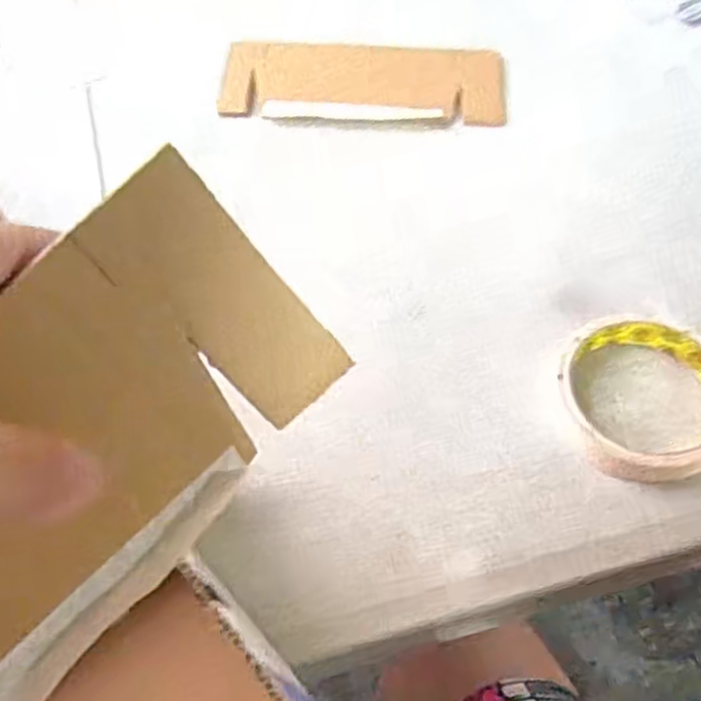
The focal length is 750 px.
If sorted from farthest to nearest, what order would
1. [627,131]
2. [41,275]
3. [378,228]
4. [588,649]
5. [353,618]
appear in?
[588,649]
[627,131]
[378,228]
[353,618]
[41,275]

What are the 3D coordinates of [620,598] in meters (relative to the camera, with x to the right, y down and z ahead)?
(0.383, 0.352, 1.067)

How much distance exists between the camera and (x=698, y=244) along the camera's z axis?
449 millimetres

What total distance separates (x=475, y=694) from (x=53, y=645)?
1.453 feet

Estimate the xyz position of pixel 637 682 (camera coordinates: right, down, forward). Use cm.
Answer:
(39.1, 45.4, 102.5)

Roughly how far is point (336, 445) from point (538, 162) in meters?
0.246

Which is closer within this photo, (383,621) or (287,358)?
(287,358)

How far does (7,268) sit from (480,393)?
10.55 inches

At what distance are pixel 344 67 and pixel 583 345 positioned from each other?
10.82 inches

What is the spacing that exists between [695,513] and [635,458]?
38mm

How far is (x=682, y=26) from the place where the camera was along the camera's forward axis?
0.574 meters

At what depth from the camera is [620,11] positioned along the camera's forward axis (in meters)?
0.587

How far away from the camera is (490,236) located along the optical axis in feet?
1.517

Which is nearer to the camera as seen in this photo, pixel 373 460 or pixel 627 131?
pixel 373 460

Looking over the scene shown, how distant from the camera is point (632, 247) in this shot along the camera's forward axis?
454 millimetres

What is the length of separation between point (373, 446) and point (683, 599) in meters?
0.890

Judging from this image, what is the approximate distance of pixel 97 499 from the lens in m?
0.179

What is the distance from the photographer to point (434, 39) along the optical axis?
55.8 centimetres

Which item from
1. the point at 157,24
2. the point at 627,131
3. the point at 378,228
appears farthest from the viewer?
the point at 157,24

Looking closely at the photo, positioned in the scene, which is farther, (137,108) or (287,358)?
(137,108)

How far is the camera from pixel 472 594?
1.132 ft

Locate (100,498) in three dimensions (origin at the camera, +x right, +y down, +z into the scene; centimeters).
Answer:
(-6.0, 3.5, 17.9)

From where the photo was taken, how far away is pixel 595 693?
3.349 ft
